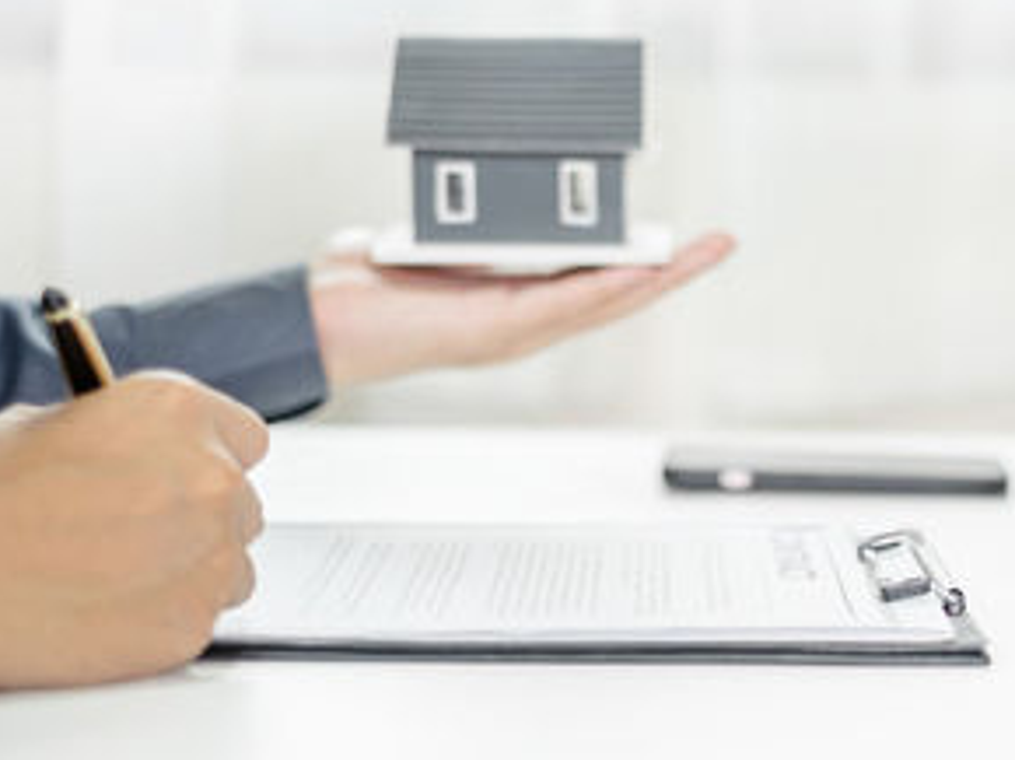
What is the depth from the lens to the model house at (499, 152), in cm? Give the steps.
Edges: (386, 139), (642, 139)
Physical span parallel to the image plane ≈ 16.7 cm
Apparent span = 642 - 386 = 256 px
Focal length ≈ 1680 px
Distance from the camera = focal length * physical span / apparent span = 1680 * 16.7 / 256 = 109.6 cm
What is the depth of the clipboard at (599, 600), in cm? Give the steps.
Edges: (225, 615), (969, 610)
Physical span parallel to the image plane ≈ 30.6 cm
Apparent span = sqrt((969 - 225)^2 + (615 - 610)^2) = 744 px
Distance from the camera = focal length * physical span / apparent span = 1680 * 30.6 / 744 = 69.1 cm
